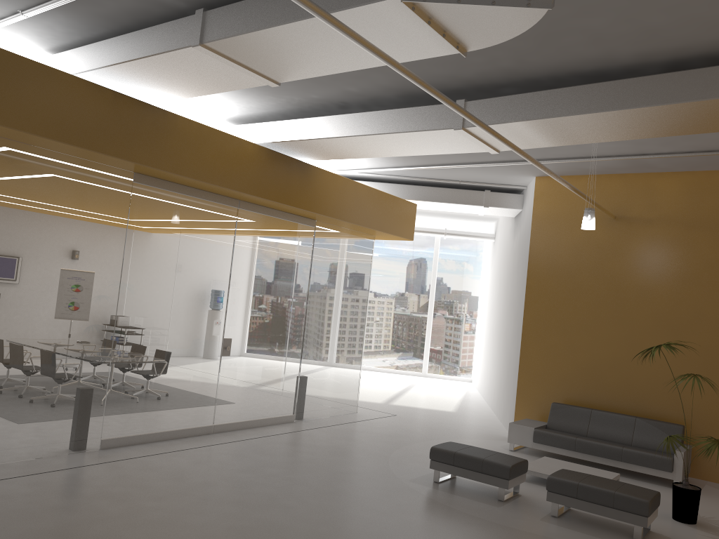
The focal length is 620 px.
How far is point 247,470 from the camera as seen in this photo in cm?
703

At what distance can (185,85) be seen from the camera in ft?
21.6

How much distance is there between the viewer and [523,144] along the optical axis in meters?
7.18

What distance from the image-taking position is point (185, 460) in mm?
7190

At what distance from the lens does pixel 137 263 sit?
7.54m

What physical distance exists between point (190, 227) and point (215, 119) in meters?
2.01

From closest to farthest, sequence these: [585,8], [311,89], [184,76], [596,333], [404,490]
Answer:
1. [585,8]
2. [184,76]
3. [404,490]
4. [311,89]
5. [596,333]

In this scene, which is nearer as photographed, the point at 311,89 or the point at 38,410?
the point at 38,410

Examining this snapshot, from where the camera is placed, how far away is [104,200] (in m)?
7.13

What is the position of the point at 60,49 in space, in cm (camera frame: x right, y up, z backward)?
(-336, 248, -701)

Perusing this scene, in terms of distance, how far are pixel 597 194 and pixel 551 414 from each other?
362cm

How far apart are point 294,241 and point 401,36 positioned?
5.32 meters

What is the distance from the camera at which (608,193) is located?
10.1 m

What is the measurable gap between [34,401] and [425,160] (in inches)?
267

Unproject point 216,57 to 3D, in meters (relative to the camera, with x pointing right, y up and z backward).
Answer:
(-1.30, 1.92, -5.65)

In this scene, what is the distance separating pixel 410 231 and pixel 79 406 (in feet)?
21.7

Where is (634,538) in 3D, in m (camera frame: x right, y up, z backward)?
(2.66, -2.61, -6.03)

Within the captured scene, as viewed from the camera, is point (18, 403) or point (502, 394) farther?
point (502, 394)

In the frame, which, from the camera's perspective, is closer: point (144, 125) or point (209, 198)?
point (144, 125)

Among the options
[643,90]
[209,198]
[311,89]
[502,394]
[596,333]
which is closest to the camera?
[643,90]

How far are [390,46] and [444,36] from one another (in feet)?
1.74

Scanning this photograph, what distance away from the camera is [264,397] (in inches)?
372

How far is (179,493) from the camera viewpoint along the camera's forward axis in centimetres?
603
